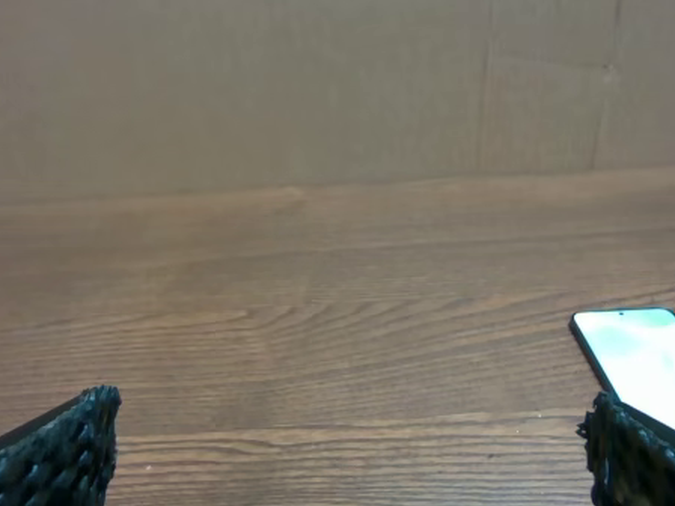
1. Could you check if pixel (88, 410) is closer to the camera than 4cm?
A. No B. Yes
A
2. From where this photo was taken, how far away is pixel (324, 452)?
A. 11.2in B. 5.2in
A
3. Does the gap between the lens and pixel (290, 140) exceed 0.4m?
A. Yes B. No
A
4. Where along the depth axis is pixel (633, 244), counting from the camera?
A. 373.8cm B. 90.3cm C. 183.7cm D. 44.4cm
D
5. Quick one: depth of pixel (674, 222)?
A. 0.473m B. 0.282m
A
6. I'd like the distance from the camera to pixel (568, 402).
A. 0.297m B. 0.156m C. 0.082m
A
